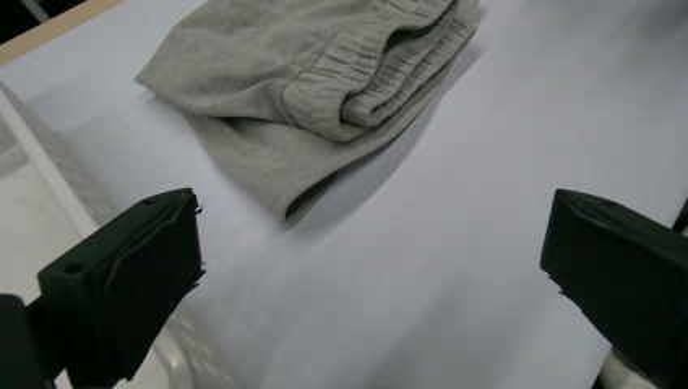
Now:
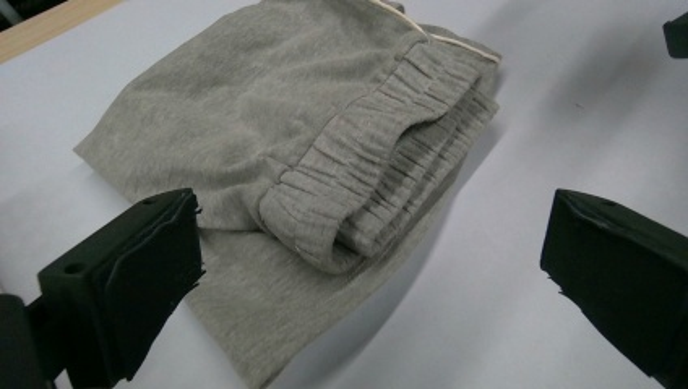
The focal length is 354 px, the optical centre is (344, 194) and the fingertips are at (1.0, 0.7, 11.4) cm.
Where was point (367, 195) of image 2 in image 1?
[366, 81]
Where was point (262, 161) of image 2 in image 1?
[284, 66]
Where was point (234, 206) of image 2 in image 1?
[264, 98]
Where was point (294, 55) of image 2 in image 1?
[307, 2]
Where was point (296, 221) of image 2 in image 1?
[311, 98]
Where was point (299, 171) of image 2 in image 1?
[313, 72]
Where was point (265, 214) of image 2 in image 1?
[287, 99]
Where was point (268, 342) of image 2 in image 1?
[292, 179]
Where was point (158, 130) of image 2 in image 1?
[201, 54]
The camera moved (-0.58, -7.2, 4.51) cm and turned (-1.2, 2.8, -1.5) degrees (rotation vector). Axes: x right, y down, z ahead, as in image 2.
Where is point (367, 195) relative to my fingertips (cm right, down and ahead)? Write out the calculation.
Same point in image 1: (366, 81)
Lens distortion: small
Corrected for the turn = (366, 81) rotated by (1.2, -2.8, 1.5) degrees = (352, 73)
Parallax in y = 73 - 195 = -122 px
Pixels from centre = 73 - 194 = -121 px
Depth = (focal length * move down - pixels from centre * move ahead) / parallax = (354 * (-7.2) - (-121) * 4.51) / (-122) = (-2548.8 - (-545.71)) / (-122) = -2003.09 / (-122) = 16.4 cm
Right of the camera = (x - centre x) * depth / focal length = (367 - 344) * 16.4 / 354 = 1.1 cm
Down from the camera = (y - centre y) * depth / focal length = (195 - 194) * 16.4 / 354 = 0.0 cm
Offset = (right, down, depth) - fingertips = (1.1, 0.0, 16.4) - (1.0, 0.7, 11.4) = (0.1, -0.7, 5.0) cm
Is that point where the fingertips would close? no
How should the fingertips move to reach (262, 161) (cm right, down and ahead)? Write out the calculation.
Same point in image 1: (284, 66)
Lens distortion: small
Corrected for the turn = (284, 66) rotated by (1.2, -2.8, 1.5) degrees = (269, 55)
Parallax in y = 55 - 161 = -106 px
Pixels from centre = 55 - 194 = -139 px
Depth = (focal length * move down - pixels from centre * move ahead) / parallax = (354 * (-7.2) - (-139) * 4.51) / (-106) = (-2548.8 - (-626.89)) / (-106) = -1921.91 / (-106) = 18.1 cm
Right of the camera = (x - centre x) * depth / focal length = (262 - 344) * 18.1 / 354 = -4.2 cm
Down from the camera = (y - centre y) * depth / focal length = (161 - 194) * 18.1 / 354 = -1.7 cm
Offset = (right, down, depth) - fingertips = (-4.2, -1.7, 18.1) - (1.0, 0.7, 11.4) = (-5.2, -2.4, 6.7) cm
Is that point where the fingertips would close? no
